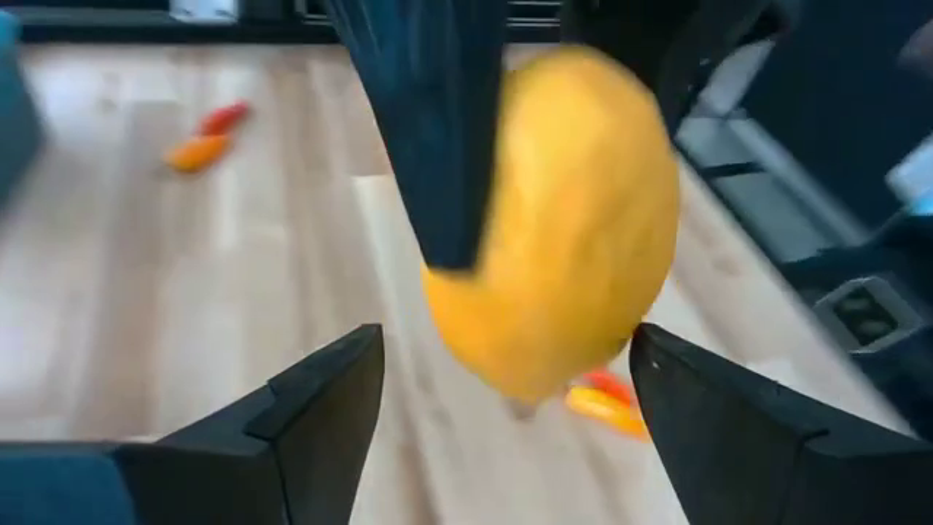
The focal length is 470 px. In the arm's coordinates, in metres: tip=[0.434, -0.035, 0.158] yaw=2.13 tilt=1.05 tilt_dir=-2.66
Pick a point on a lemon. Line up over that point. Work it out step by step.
Lemon: at (561, 219)
Spot straight below the gripper: (513, 348)
Offset right in the picture ≈ 0.002 m
Offset up in the picture ≈ 0.005 m
Picture right, in the arm's axes = (cos(yaw), sin(yaw)) = (cos(2.13), sin(2.13)) = (-0.531, 0.848)
Picture up, in the arm's axes = (-sin(yaw), cos(yaw)) = (-0.848, -0.531)
Move = offset right × picture right + offset up × picture up = 0.002 × (-0.531, 0.848) + 0.005 × (-0.848, -0.531) = (-0.005, -0.001) m
New position = tip + move = (0.434, -0.035) + (-0.005, -0.001) = (0.429, -0.036) m
Distance to move = √((-0.005)² + (-0.001)²) = 0.005 m
Lined up before moving (within 0.02 m)? 0.005 < 0.02, so yes
